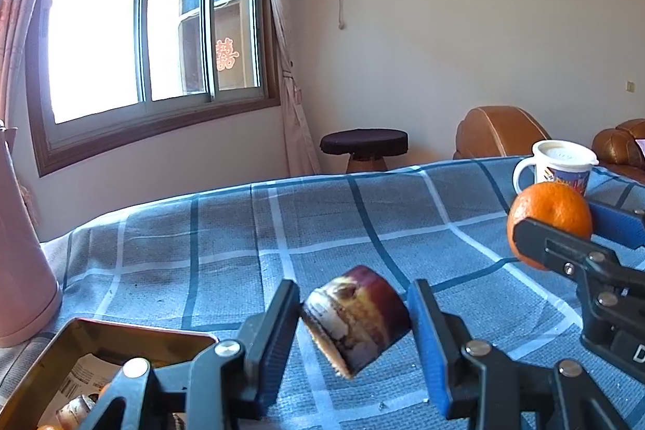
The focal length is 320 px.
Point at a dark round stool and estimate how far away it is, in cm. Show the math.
Position in the image: (366, 145)
Endpoints: (324, 152), (408, 147)
Apparent size = √((408 - 324)² + (152 - 147)²) = 84 px
True size ≈ 55.7 cm
Depth = focal length × true size / apparent size = 320 × 55.7 / 84 = 212.2 cm
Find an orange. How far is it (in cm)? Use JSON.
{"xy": [556, 204], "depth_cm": 13.3}
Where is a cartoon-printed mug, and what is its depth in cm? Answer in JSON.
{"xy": [565, 162], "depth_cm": 34.4}
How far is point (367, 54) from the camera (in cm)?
229.9
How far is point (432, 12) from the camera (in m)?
2.05
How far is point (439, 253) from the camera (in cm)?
33.9
